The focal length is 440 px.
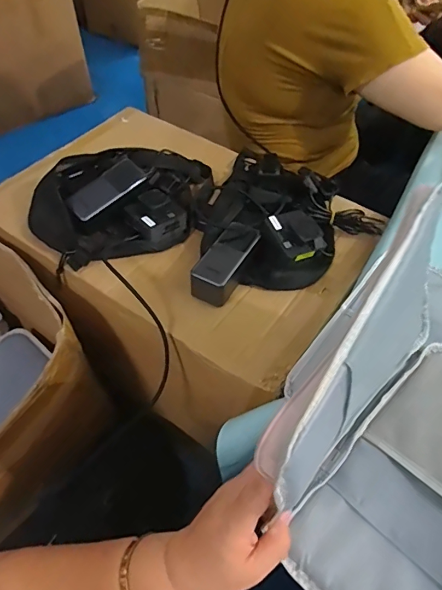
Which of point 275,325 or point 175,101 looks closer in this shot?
point 275,325

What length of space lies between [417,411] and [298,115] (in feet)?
1.991

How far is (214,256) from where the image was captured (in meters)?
0.635

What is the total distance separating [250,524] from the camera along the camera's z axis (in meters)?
0.317

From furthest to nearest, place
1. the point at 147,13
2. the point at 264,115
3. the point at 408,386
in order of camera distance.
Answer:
the point at 147,13
the point at 264,115
the point at 408,386

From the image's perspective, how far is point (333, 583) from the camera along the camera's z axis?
1.261ft

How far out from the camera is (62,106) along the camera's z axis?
84.19 inches

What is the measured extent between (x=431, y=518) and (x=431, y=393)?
12.6 centimetres

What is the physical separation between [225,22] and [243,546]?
2.656ft

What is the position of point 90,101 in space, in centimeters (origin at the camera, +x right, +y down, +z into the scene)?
(-64.7, -95.9, 216.6)

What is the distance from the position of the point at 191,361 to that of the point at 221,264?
149 mm

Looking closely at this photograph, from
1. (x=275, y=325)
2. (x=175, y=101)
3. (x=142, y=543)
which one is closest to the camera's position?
(x=142, y=543)

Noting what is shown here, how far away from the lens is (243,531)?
1.044 feet

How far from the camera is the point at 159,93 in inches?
57.17

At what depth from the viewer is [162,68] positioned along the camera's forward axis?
1399 millimetres

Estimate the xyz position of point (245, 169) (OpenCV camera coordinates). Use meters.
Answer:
(0.045, -0.226, 0.788)

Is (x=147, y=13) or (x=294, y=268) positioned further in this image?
(x=147, y=13)

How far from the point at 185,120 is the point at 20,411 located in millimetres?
1191

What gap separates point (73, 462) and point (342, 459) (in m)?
0.467

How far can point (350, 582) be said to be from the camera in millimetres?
384

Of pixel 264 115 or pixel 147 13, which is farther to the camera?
pixel 147 13

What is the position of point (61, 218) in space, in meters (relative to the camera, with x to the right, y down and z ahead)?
(-0.241, -0.115, 0.661)

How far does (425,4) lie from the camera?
90.4cm
